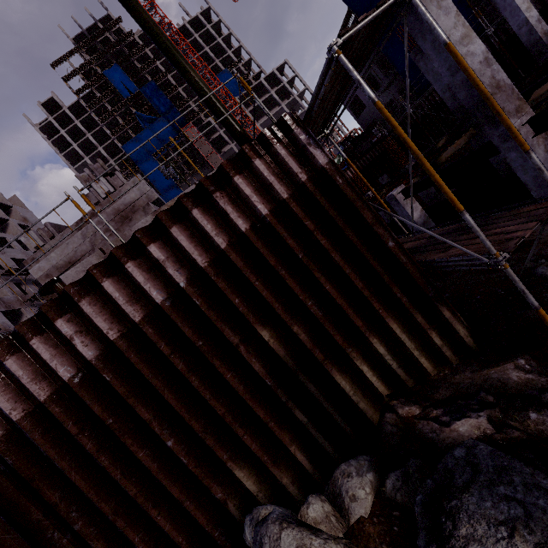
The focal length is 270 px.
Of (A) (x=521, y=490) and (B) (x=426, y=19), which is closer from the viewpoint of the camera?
(A) (x=521, y=490)

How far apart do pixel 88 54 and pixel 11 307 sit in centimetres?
7526

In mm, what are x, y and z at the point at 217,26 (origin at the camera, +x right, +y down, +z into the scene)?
(-14456, -63894, 70625)

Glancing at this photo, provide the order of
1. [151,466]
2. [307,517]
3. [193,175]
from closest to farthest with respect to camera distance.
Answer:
[307,517], [151,466], [193,175]

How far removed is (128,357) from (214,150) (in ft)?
212

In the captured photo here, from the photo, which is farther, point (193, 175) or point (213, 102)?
point (193, 175)

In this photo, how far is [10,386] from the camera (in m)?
4.70

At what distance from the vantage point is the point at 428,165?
4023mm

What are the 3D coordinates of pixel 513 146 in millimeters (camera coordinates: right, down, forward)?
(5674, -3015, 6496)

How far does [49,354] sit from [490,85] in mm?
10413

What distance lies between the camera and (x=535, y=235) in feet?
32.7

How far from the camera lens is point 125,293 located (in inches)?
193

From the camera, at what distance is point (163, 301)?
4.90 metres

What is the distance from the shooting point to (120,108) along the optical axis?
2576 inches

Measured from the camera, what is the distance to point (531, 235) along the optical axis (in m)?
9.99

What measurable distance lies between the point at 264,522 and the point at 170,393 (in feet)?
7.96

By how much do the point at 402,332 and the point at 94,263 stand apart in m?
6.18

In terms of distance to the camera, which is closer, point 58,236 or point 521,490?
point 521,490

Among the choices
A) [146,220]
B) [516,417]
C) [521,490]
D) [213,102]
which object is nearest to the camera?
[521,490]

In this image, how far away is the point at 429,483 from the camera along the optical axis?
3.60 meters

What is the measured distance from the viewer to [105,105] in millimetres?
66688

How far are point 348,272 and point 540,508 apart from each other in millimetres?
3721

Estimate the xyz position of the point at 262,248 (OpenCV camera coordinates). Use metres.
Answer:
(-0.22, -0.47, 5.12)
